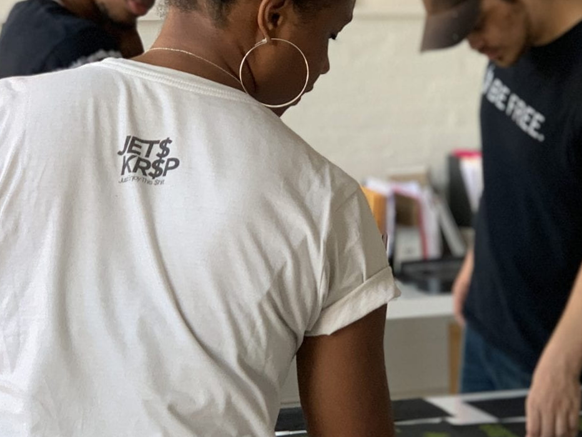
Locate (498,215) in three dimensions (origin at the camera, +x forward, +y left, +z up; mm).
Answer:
(2492, -383, 6)

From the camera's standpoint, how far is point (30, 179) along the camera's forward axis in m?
1.03

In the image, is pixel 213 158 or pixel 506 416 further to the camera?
pixel 506 416

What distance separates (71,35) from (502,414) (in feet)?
2.88

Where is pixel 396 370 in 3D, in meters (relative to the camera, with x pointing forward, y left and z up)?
(3.98, -0.31, -0.45)

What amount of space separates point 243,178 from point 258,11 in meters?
0.14

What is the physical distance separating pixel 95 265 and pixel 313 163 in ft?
0.59

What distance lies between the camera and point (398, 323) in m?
3.70

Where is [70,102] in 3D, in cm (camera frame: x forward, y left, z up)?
(104, 17, 9)

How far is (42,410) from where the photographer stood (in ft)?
3.36

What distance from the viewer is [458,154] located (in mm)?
4006

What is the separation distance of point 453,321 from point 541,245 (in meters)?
1.45

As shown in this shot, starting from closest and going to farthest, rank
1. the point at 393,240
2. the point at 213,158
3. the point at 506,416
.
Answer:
the point at 213,158, the point at 506,416, the point at 393,240

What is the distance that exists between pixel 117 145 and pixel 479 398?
4.38ft

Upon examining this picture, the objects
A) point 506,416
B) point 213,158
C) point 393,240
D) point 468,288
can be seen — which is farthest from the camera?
point 393,240

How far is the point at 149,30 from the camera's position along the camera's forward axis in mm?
3862

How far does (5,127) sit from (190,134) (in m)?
0.14

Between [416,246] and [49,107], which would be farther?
[416,246]

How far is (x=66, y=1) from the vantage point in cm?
205

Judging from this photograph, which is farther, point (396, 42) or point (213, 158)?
point (396, 42)

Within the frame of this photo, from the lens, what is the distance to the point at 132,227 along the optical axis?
1.01 meters

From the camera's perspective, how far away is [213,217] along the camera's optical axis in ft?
3.28

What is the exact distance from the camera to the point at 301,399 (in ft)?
3.61
